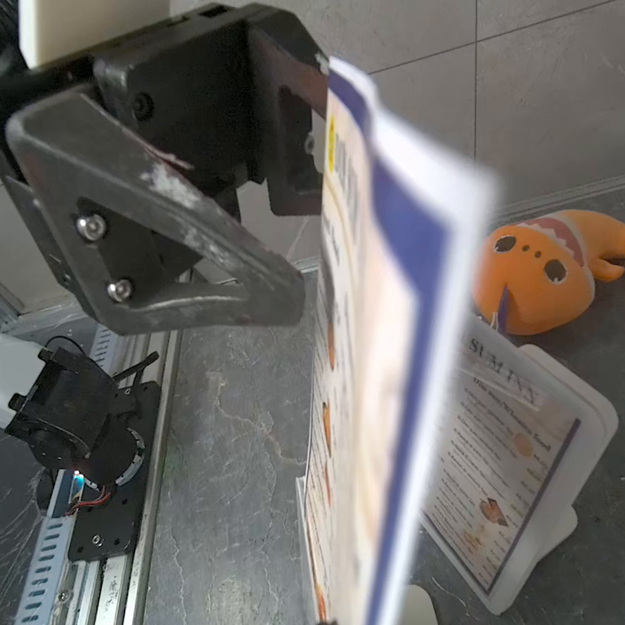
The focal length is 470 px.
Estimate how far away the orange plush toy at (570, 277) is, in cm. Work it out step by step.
Physical size ~ 10.1 cm
Endpoints: (553, 213), (580, 313)
Apparent size = sqrt((580 - 553)**2 + (313 - 213)**2) = 104 px
Depth = focal length * physical size / apparent size = 470 * 10.1 / 104 = 45.6 cm
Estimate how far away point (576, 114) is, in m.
0.616
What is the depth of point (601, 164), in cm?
66.6
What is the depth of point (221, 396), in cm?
55.7
